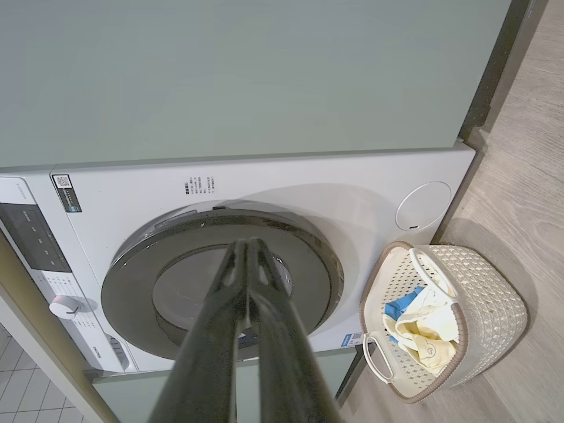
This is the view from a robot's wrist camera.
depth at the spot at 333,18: 351 millimeters
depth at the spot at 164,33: 313 millimeters
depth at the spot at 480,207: 551 millimeters
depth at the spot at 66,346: 673 millimeters
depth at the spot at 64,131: 340 millimeters
